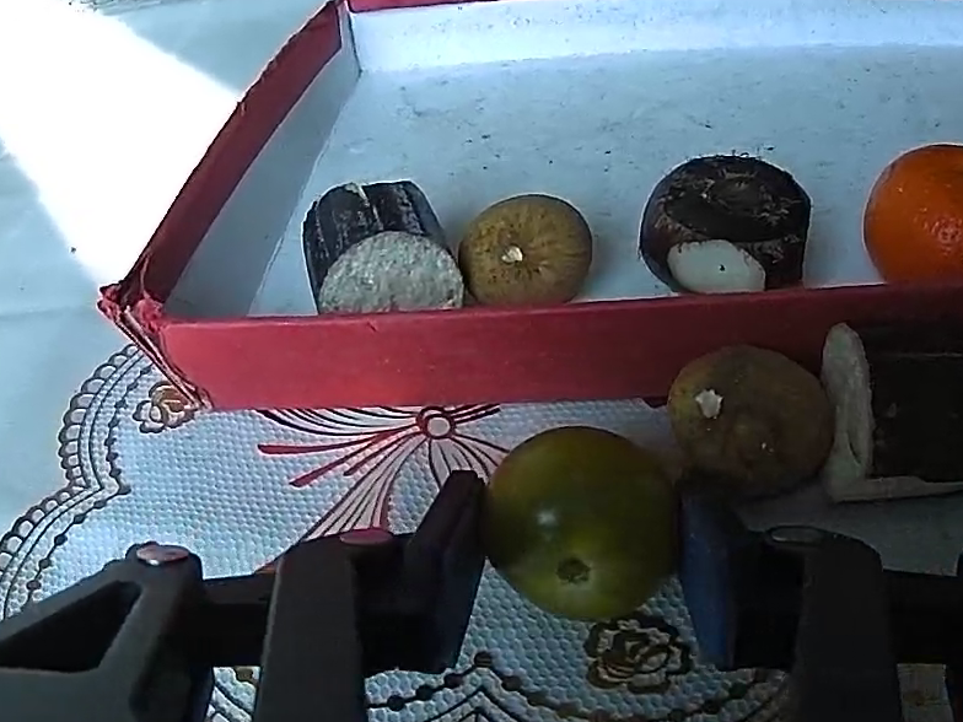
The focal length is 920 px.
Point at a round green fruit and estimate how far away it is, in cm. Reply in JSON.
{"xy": [577, 528], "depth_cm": 13.3}
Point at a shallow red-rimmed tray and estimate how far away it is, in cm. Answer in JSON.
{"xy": [577, 85], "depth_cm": 31.4}
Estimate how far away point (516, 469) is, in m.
0.14
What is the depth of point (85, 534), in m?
0.17
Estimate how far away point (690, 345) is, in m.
0.18
